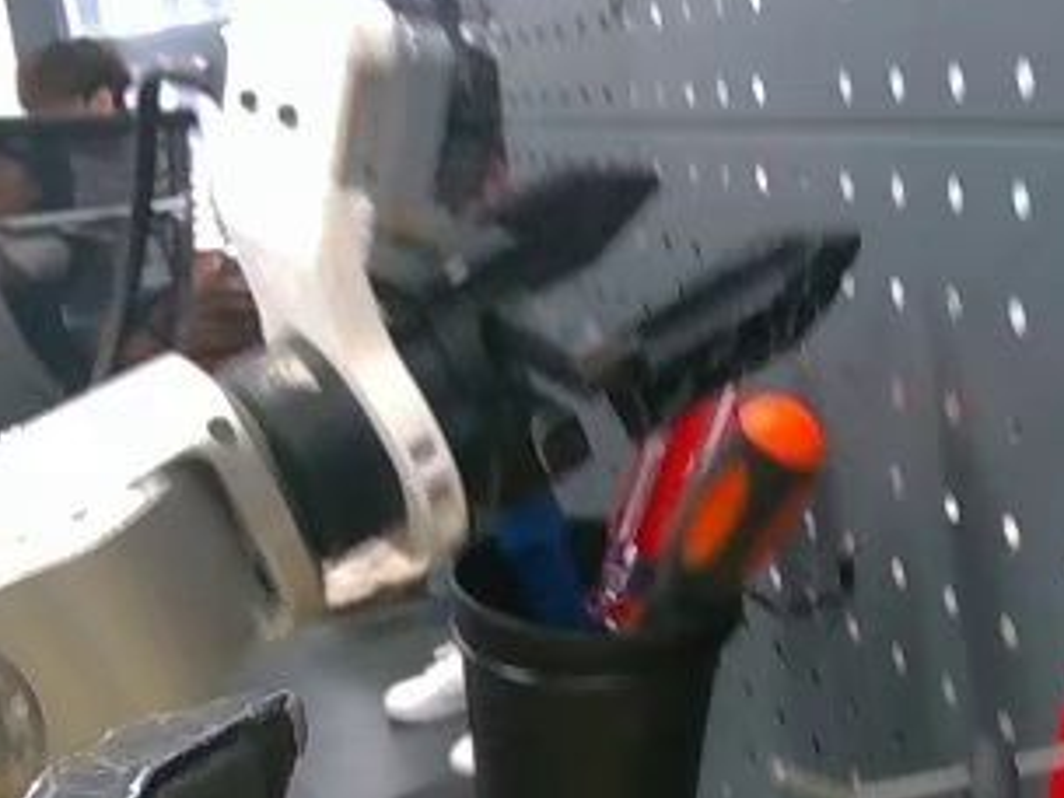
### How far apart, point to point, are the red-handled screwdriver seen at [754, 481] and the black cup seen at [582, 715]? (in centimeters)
8.2

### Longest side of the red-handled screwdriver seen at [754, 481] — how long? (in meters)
0.068

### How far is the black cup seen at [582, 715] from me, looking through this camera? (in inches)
14.7

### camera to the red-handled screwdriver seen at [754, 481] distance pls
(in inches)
13.4

